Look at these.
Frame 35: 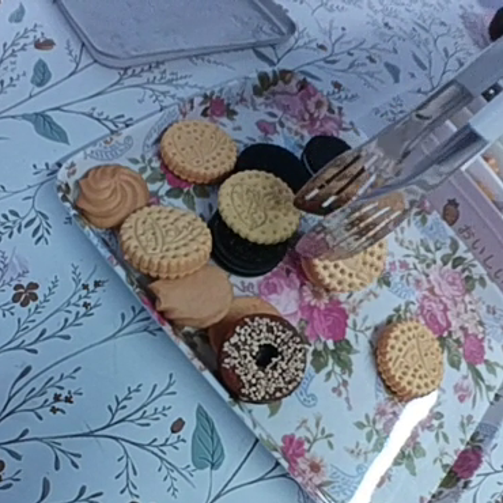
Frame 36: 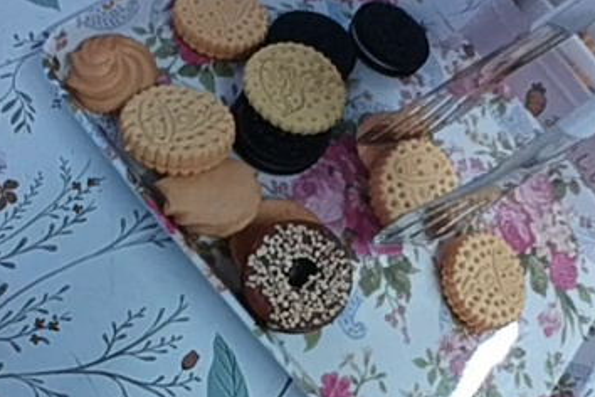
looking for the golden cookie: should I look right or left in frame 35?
left
